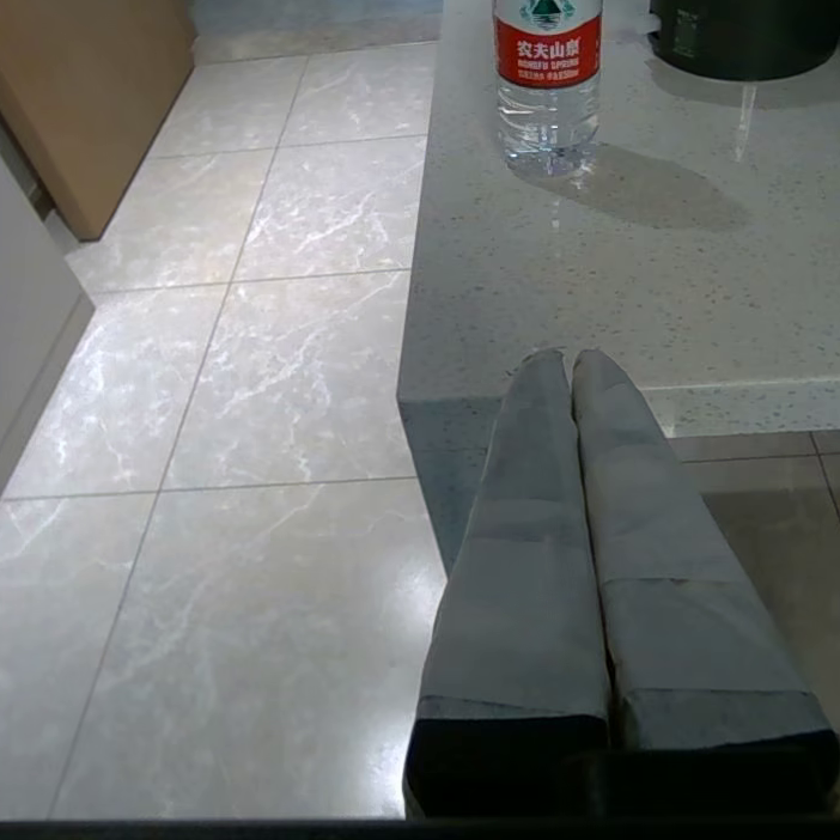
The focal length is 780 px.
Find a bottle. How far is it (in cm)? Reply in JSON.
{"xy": [551, 52], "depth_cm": 42.9}
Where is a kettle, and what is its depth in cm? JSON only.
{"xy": [747, 28], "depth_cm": 53.3}
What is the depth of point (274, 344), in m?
1.69
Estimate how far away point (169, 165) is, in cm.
224.6
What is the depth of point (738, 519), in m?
1.29
